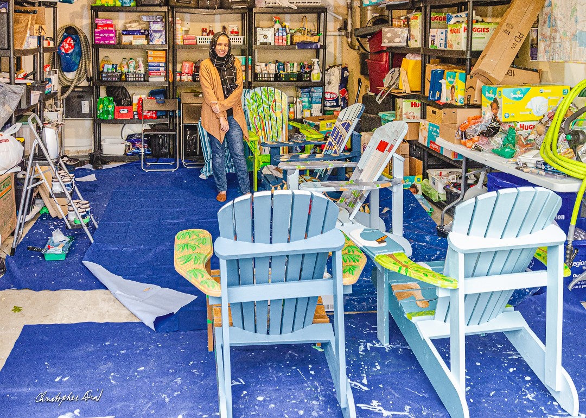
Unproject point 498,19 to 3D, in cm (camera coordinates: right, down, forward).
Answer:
(172, -158, 537)

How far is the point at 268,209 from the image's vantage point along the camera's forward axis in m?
2.45

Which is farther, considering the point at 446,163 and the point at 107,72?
the point at 107,72

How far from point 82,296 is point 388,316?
1.84 meters

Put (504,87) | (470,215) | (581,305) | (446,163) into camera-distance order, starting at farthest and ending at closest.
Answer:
(446,163), (504,87), (581,305), (470,215)

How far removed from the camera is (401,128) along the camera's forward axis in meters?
4.29

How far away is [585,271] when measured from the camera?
11.9 feet

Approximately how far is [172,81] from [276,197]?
18.5ft

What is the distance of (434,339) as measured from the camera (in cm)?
291

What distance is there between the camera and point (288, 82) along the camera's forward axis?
25.5 ft

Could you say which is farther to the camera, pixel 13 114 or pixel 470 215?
pixel 13 114

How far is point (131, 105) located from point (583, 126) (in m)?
5.42

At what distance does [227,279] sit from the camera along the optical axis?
254 cm

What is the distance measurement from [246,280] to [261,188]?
3911 millimetres

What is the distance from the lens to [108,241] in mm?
4758

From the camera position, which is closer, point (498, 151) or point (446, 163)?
point (498, 151)

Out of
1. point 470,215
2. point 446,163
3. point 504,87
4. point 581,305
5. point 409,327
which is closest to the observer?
point 470,215

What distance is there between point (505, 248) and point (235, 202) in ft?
3.50

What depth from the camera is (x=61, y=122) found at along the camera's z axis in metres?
6.79

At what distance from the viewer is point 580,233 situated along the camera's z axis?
3723 mm

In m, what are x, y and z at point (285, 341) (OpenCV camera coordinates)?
(-0.03, 0.56, 2.71)

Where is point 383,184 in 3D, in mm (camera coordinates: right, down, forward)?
(580, -159, 4117)

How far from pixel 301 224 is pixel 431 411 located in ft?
3.11
